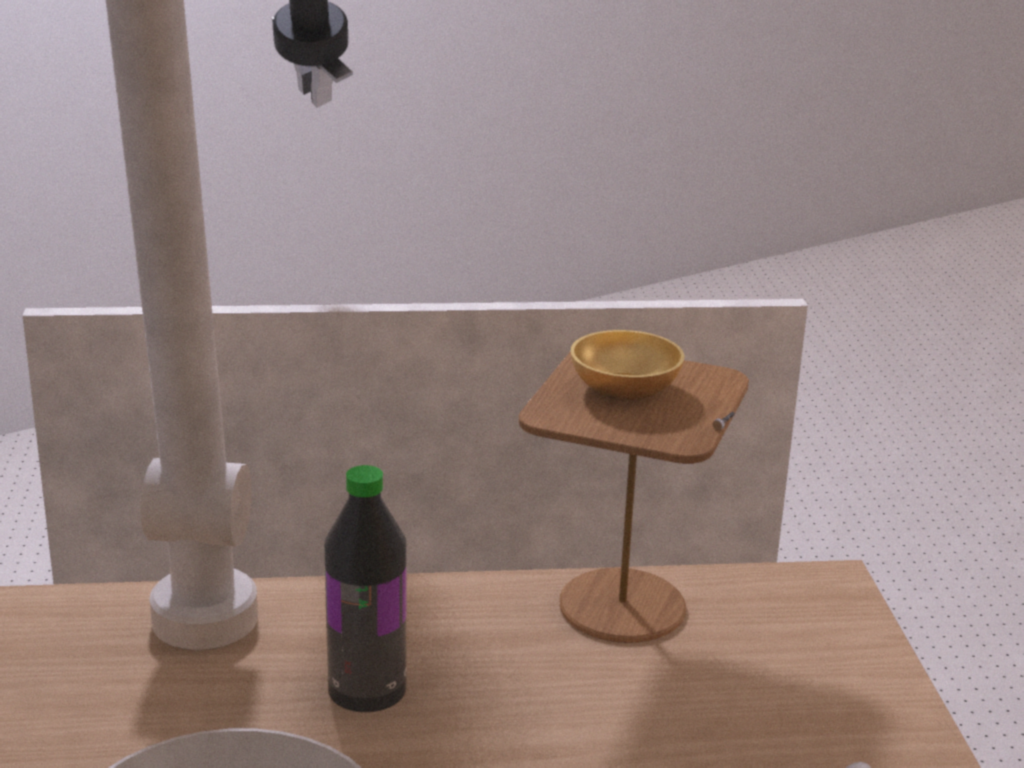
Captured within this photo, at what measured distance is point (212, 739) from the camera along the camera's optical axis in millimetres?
1207

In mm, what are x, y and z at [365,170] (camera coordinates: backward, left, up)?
(-3844, 363, 529)

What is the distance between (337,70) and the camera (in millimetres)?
1657

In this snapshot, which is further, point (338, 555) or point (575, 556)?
point (575, 556)

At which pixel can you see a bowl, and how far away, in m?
[626,360], 1.408 m

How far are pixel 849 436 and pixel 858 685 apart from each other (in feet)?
7.809

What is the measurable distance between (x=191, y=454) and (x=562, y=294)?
3.093 meters

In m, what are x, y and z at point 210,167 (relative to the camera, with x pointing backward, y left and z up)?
(-3.606, 0.701, 0.504)

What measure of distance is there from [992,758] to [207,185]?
2126mm

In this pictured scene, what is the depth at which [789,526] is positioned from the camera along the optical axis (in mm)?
3297

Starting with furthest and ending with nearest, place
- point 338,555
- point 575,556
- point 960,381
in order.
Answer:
point 960,381, point 575,556, point 338,555

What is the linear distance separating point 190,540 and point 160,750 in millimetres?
215

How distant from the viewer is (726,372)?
142.0 cm

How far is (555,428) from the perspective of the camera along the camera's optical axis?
4.290 feet

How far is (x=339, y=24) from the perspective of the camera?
1.651 meters

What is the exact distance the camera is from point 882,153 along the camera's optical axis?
4881 mm

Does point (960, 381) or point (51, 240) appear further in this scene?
point (960, 381)

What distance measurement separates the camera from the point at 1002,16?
495.5cm
